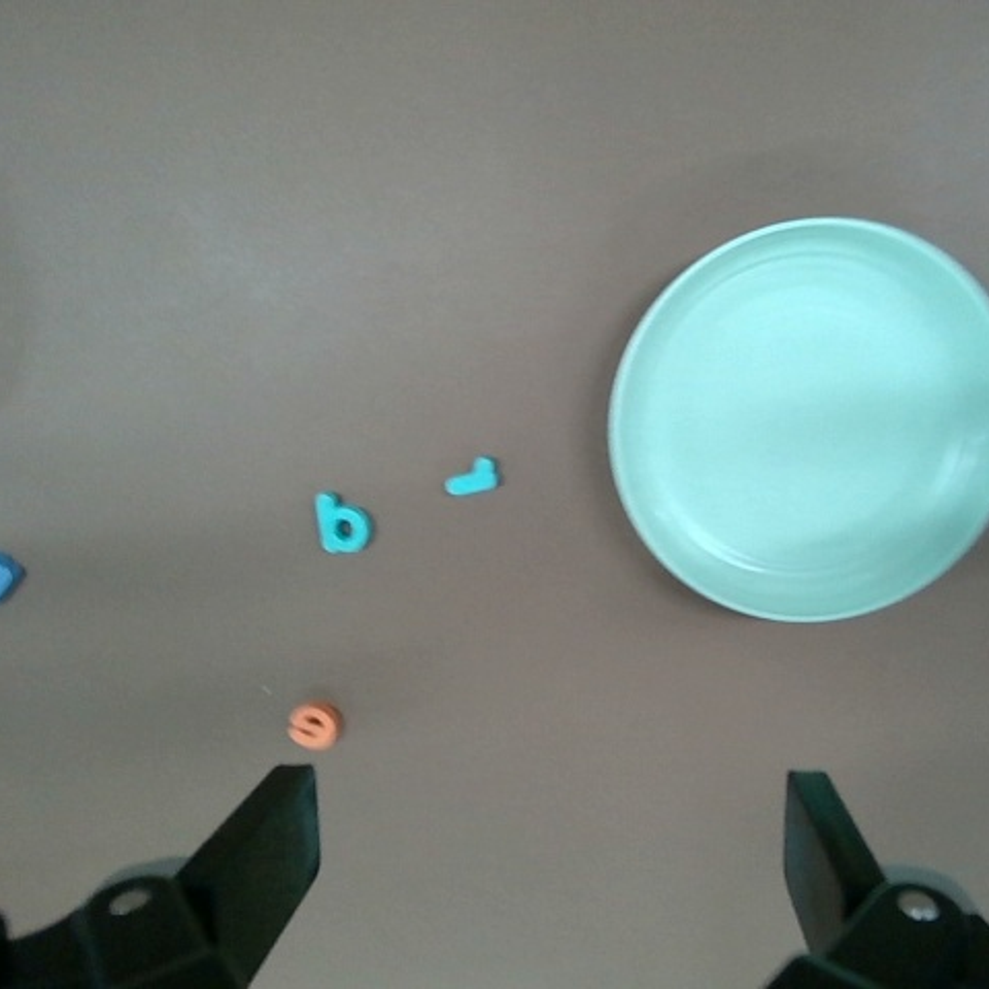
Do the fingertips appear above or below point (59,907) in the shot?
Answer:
above
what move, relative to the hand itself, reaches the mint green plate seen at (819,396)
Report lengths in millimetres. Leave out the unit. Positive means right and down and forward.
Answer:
(119, -83, 251)
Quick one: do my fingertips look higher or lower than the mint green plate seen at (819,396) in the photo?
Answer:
lower
